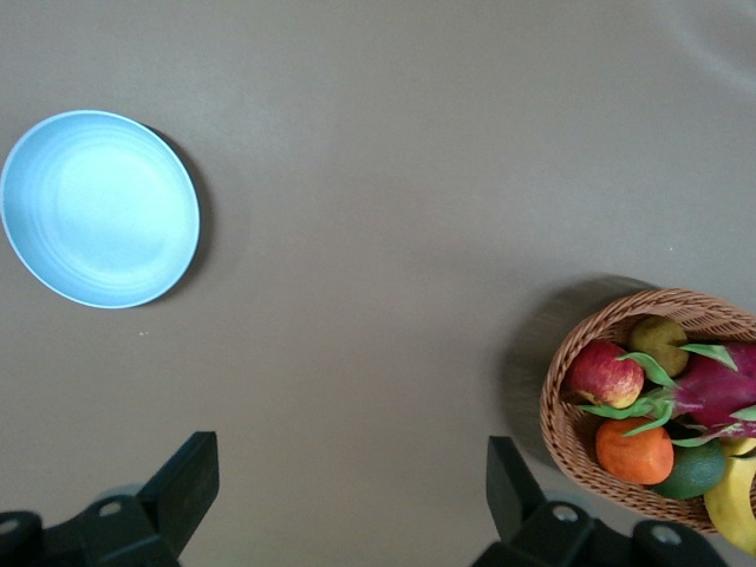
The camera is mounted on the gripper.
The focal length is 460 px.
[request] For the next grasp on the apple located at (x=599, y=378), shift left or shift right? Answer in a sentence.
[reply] To center on the apple located at (x=599, y=378), the arm must translate right.
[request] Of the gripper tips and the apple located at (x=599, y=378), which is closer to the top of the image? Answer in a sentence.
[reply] The apple located at (x=599, y=378) is closer to the top edge than the gripper tips.
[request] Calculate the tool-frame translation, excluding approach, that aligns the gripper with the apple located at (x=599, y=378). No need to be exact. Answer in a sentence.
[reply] To center the apple located at (x=599, y=378) on the tool axis, the gripper moves 9in to the right and 2in down.
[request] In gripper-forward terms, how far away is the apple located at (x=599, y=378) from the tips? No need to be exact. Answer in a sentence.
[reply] Ignoring sideways offset, the apple located at (x=599, y=378) is ahead of the fingertips along the tool axis by 11in.
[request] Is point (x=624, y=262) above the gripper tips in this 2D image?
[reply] Yes.
